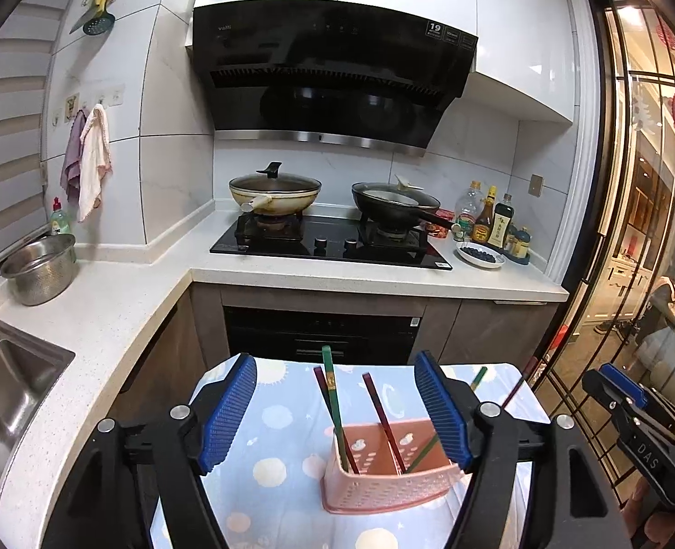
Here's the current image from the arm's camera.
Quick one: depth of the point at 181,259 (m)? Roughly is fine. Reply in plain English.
The point at 181,259 has a depth from the camera of 0.71 m.

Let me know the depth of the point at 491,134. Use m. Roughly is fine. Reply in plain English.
The camera sees the point at 491,134 at a depth of 1.10 m.

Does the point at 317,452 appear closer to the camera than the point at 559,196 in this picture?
yes

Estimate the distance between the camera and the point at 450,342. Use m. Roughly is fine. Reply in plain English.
In this image, the depth of the point at 450,342 is roughly 0.87 m.

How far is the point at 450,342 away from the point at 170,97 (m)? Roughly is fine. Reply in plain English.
The point at 450,342 and the point at 170,97 sit about 1.19 m from each other.

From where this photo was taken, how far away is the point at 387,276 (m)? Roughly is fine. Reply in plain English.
The range from the camera to the point at 387,276 is 0.76 m.

